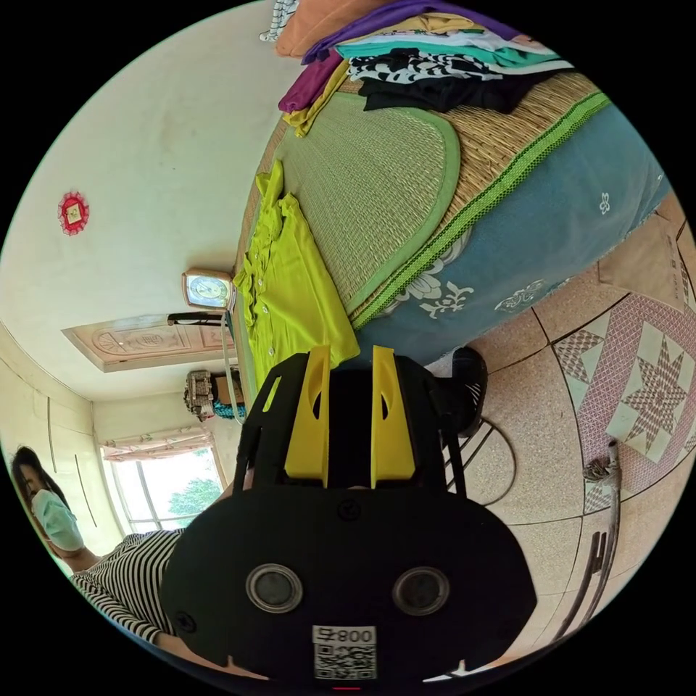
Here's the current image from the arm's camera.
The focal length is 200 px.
> Depth check: is the spot at [174, 352] in front of the spot at [179, 417] from the camera's point of view?
(a) Yes
(b) No
(a)
> Range to the spot at [463, 368]?
(a) 0.4 meters
(b) 1.0 meters
(c) 0.7 meters
(c)
> how far away is the spot at [217, 376] from the camera in this shot
(a) 6.2 meters
(b) 13.4 meters
(c) 2.9 meters
(d) 1.3 meters
(c)
> Depth comparison between the spot at [296, 315] and the spot at [364, 219]: which is farther?
(a) the spot at [364, 219]
(b) the spot at [296, 315]
(b)
> How far into the scene is the spot at [209, 467], counting from the camera?
(a) 2.9 meters
(b) 4.6 meters
(a)
> What's the distance between the spot at [174, 352] and the spot at [179, 417]?
(a) 1.0 meters
(b) 1.5 meters
(b)
> If I drew a straight line from the spot at [217, 376] to the spot at [463, 368], how long would it be?
(a) 7.4 meters
(b) 3.4 meters
(b)
